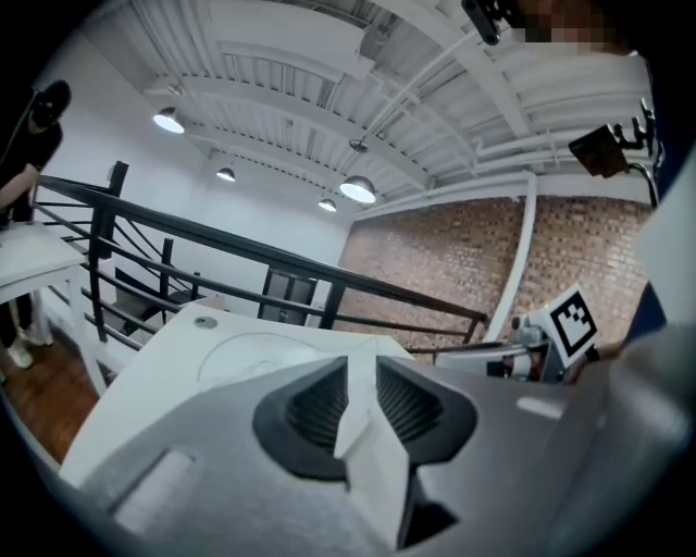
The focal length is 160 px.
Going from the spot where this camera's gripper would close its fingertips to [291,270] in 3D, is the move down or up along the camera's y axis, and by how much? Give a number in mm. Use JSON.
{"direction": "up", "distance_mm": 75}

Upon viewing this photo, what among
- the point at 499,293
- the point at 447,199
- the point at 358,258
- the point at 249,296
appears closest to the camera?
the point at 249,296

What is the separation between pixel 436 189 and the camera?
2.273 m

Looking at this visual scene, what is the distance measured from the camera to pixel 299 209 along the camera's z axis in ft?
15.566

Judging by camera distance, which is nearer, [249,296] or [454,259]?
[249,296]

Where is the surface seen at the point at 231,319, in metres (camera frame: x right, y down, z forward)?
(-0.376, 0.135, 0.421)

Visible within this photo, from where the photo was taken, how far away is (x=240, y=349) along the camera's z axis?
326mm

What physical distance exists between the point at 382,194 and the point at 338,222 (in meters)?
1.778

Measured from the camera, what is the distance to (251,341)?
0.377 m

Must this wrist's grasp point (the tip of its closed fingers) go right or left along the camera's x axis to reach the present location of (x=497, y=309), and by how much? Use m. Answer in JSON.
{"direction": "right", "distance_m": 1.294}

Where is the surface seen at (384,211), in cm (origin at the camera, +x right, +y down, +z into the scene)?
(74.8, -157.6, 383.8)

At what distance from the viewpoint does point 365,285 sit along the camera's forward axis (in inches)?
31.93

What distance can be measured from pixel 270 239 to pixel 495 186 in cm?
522.8

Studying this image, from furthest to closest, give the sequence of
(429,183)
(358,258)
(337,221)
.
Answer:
1. (337,221)
2. (358,258)
3. (429,183)

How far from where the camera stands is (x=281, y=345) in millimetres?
415

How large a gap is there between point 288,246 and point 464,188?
4.627 metres

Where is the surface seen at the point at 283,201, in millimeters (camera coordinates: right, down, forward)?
(-2155, -2244, 4497)

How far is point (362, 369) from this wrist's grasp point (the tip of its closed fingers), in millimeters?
397

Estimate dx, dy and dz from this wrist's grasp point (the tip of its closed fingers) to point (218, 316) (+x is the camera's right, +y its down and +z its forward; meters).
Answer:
(-0.418, 0.070, 0.291)

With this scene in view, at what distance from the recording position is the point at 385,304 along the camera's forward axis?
9.441ft

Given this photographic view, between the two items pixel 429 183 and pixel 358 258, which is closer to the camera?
pixel 429 183

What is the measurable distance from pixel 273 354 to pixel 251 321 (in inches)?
6.55

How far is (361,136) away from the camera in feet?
6.361

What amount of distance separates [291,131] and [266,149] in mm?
1048

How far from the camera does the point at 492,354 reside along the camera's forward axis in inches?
4.85

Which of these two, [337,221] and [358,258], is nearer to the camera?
[358,258]

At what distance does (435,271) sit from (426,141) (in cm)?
184.9
